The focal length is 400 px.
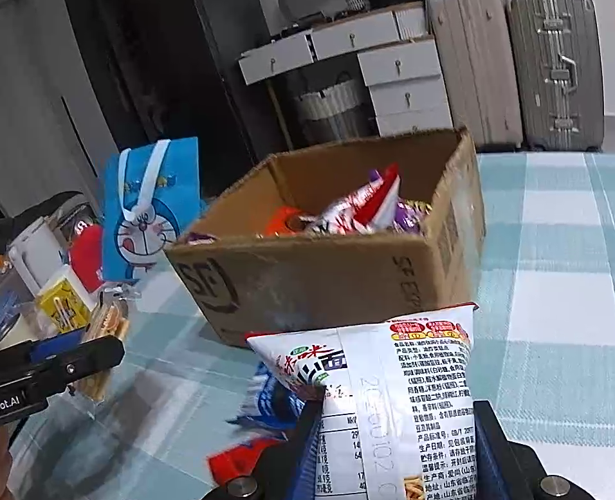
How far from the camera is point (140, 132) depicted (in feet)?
9.504

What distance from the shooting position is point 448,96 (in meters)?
1.734

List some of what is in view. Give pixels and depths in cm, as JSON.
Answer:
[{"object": "white noodle-snack bag", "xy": [397, 424], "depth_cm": 9.8}]

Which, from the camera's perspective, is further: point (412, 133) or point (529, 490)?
point (412, 133)

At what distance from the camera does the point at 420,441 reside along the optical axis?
0.095 m

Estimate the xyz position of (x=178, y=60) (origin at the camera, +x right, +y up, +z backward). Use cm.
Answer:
(-88.1, 122.6, -226.0)

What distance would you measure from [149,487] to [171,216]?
0.569 metres

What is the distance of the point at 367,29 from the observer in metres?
1.751

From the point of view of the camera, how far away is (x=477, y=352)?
0.250m

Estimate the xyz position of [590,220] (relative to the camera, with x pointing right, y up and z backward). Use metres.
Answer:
(0.282, 0.041, -0.327)

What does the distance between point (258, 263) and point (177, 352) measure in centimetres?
19.3

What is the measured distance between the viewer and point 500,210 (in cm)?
39.7

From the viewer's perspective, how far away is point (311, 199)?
428 mm

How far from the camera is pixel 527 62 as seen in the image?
1.414m

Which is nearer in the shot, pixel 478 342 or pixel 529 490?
pixel 529 490

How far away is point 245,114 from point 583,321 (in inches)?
91.59

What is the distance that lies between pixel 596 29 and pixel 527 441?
178.3 centimetres

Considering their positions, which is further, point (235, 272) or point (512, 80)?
point (512, 80)
